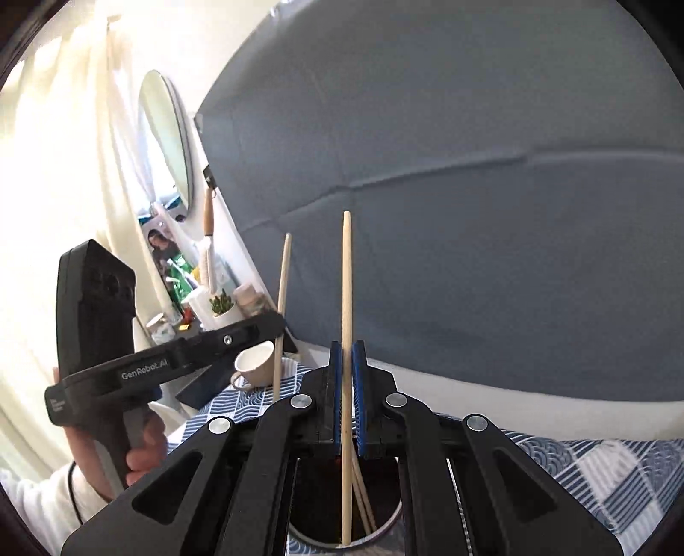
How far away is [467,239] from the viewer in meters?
0.243

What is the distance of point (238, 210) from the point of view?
20.66 inches

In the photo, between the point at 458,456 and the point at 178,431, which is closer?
the point at 458,456

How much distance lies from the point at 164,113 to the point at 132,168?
30.4 cm

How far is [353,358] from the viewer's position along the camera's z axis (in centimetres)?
11.4

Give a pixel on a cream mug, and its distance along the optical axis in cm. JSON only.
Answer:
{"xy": [255, 366], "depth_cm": 49.4}

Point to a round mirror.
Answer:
(167, 141)

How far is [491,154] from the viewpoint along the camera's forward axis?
0.180m

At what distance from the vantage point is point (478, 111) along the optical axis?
165mm

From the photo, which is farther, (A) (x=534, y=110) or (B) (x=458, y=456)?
(A) (x=534, y=110)

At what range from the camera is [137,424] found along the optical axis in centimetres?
10.7

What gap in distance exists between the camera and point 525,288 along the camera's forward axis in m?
0.222

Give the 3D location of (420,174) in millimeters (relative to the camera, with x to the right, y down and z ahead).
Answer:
(79, -109, 238)

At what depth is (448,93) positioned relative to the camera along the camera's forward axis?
0.565 ft

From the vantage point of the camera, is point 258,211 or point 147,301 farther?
point 147,301

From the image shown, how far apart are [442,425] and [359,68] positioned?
0.982ft

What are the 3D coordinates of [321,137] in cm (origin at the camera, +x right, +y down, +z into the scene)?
(-2.5, -18.0, 28.8)

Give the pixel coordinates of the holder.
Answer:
(385, 530)

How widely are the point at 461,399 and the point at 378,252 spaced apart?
9.91 inches

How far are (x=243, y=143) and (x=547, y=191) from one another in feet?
1.472

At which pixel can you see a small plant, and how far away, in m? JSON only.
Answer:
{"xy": [222, 306], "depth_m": 0.627}
